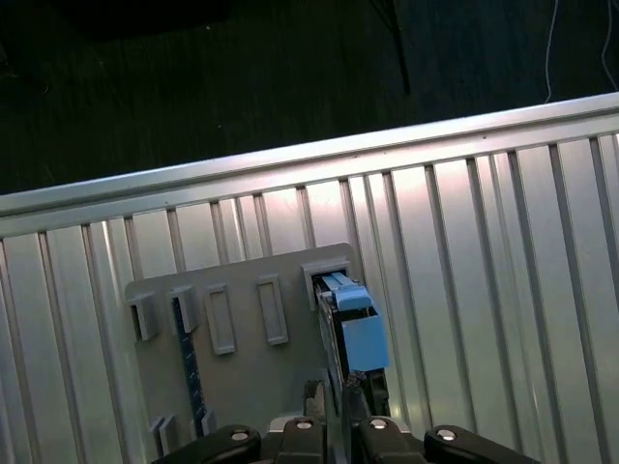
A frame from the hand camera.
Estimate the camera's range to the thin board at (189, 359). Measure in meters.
0.321
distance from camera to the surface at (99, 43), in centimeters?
113.5
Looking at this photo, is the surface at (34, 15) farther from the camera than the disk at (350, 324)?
Yes.
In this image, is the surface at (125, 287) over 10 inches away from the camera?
Yes.
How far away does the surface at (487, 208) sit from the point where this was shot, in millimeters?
352
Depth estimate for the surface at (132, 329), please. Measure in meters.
0.314
